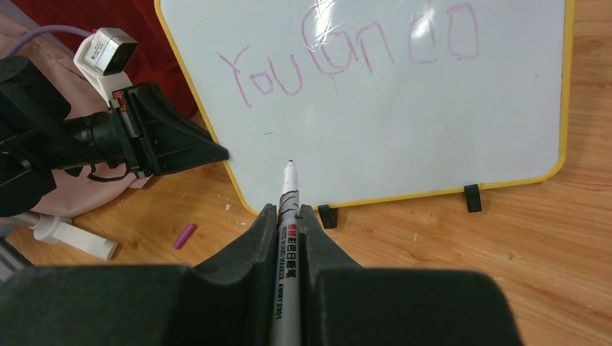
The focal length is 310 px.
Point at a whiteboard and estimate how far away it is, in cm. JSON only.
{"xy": [400, 93], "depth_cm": 29.5}
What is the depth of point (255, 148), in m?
0.355
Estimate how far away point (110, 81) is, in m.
0.317
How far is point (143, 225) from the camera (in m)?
0.502
